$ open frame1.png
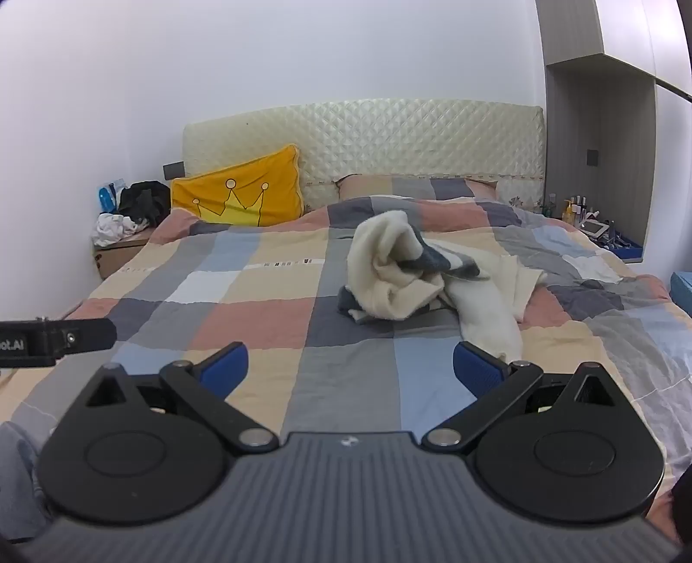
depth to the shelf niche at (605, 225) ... 1180 mm
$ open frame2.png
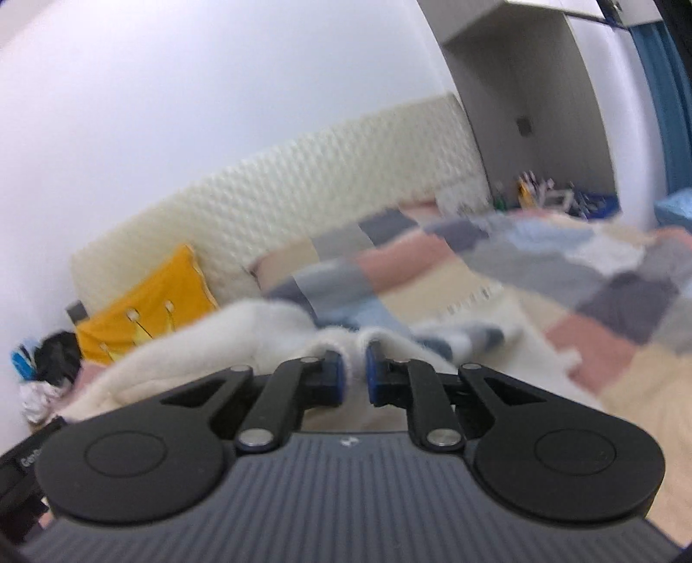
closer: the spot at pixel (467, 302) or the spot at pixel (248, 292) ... the spot at pixel (467, 302)
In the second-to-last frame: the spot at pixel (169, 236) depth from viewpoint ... 1144 mm
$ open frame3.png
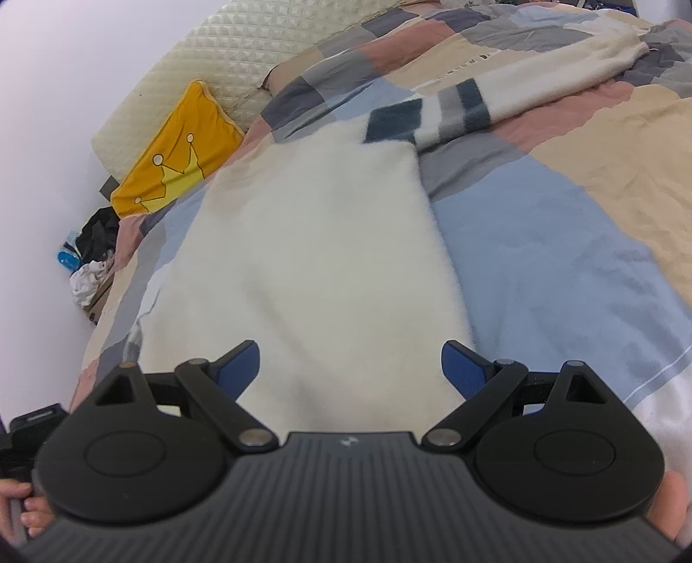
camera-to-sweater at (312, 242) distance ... 330 mm
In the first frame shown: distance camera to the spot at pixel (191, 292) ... 789 mm
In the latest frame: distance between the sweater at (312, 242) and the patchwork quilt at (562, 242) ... 236 mm
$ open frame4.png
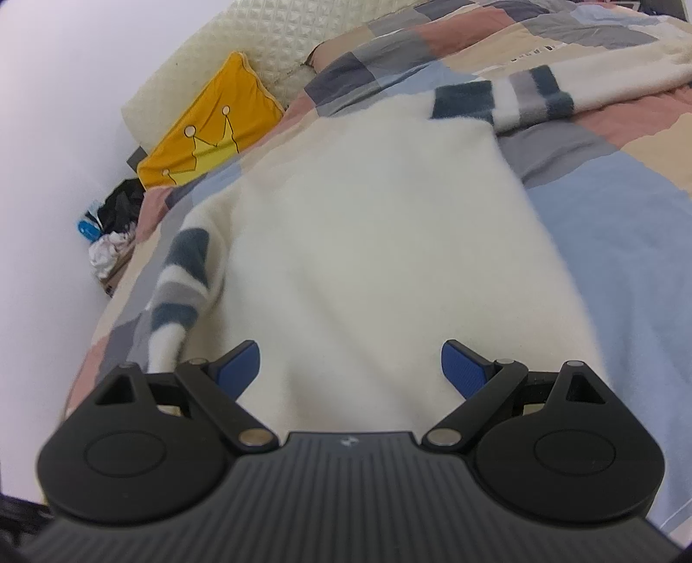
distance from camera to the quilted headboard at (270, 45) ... 907 mm
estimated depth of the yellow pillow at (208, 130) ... 956 mm
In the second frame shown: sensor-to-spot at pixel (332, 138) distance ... 1119 mm
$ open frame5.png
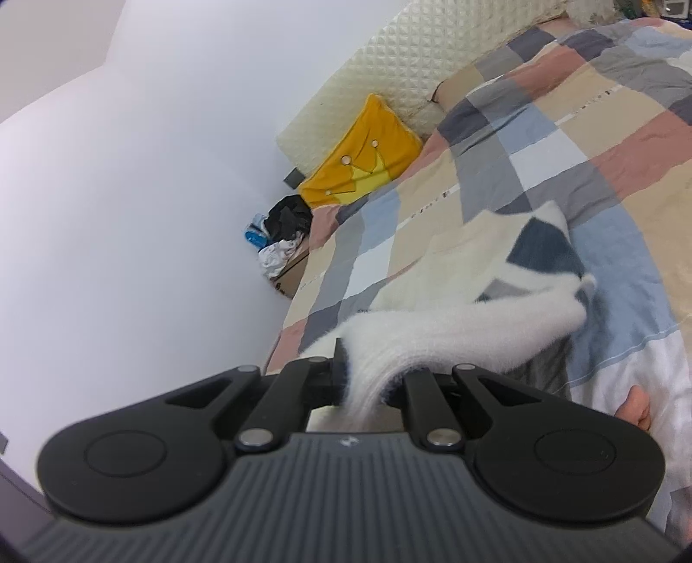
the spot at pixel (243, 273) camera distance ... 1748 mm
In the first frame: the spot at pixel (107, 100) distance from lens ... 1220 mm
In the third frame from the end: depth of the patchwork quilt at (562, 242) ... 202 mm
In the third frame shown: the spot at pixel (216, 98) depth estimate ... 1005 mm
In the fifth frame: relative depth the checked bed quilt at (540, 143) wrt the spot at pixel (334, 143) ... -827 mm
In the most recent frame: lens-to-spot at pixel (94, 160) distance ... 1263 mm
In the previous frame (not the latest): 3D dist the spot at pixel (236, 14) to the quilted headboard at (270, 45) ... 192 mm
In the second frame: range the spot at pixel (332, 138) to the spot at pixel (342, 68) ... 352 mm
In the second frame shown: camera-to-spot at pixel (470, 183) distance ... 1246 mm
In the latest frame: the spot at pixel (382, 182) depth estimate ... 1300 mm
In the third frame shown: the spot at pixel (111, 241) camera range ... 1110 mm
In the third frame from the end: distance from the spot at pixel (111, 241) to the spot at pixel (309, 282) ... 1308 mm
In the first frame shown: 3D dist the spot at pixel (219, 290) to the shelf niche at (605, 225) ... 1635 mm
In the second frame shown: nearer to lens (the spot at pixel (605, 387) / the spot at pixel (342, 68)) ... the spot at pixel (605, 387)
